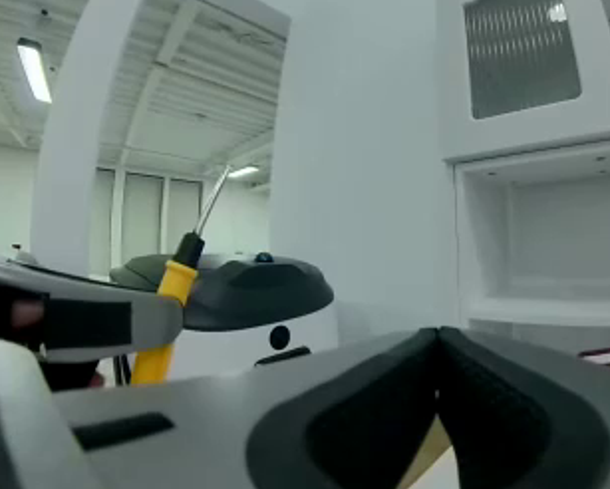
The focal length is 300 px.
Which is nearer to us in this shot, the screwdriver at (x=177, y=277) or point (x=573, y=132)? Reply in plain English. In the depth comparison of the screwdriver at (x=177, y=277) and point (x=573, y=132), the closer one is the screwdriver at (x=177, y=277).
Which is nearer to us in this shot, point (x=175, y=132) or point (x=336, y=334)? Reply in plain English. In the depth comparison of point (x=175, y=132) and point (x=336, y=334), the closer one is point (x=336, y=334).
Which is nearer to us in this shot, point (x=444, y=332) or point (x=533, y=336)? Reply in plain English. In the depth comparison of point (x=444, y=332) and point (x=533, y=336), the closer one is point (x=444, y=332).
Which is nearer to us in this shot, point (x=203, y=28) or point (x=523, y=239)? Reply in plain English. In the depth comparison of point (x=203, y=28) and point (x=523, y=239), the closer one is point (x=523, y=239).
